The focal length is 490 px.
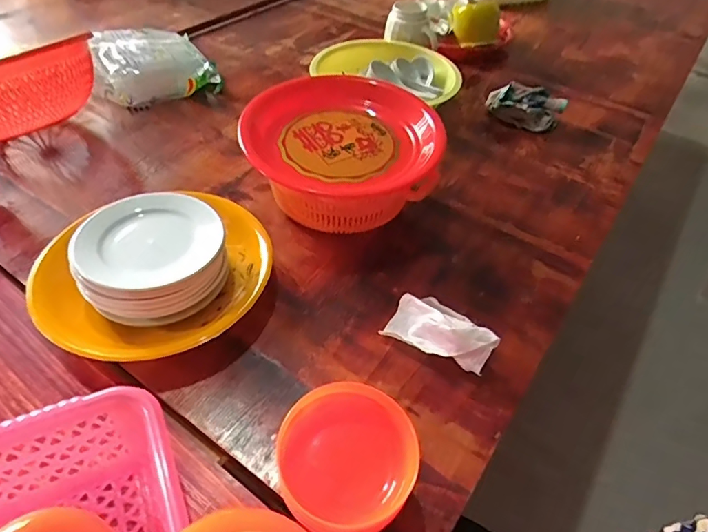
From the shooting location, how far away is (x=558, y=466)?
1354 mm

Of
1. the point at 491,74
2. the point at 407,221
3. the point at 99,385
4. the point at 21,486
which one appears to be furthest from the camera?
the point at 491,74

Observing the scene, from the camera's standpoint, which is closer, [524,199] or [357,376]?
[357,376]

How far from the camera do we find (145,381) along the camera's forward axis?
0.477 metres

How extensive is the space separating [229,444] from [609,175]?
658 millimetres

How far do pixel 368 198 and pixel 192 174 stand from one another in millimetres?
284

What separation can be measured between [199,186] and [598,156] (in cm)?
61.7

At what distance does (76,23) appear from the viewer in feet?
3.434

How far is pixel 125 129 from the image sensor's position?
2.642 ft

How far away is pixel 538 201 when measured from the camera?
0.698 meters

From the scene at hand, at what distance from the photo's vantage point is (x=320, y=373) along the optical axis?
48.5cm

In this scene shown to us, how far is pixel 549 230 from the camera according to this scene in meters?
0.648

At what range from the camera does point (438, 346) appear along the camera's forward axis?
1.595ft

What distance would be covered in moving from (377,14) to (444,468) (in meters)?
1.052

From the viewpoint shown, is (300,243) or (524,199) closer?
(300,243)

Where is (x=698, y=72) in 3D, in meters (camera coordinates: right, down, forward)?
(1.200, -0.675, 1.691)

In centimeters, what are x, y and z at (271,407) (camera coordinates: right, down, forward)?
(-7.9, 13.6, 46.7)

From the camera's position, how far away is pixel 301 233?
621mm

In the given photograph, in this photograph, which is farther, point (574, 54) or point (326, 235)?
point (574, 54)

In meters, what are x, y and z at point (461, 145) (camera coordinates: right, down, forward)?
(0.172, -0.194, 0.780)

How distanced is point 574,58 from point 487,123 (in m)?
0.394

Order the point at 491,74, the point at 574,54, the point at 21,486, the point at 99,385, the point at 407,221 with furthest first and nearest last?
1. the point at 574,54
2. the point at 491,74
3. the point at 407,221
4. the point at 99,385
5. the point at 21,486

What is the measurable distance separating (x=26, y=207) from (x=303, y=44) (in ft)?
2.169
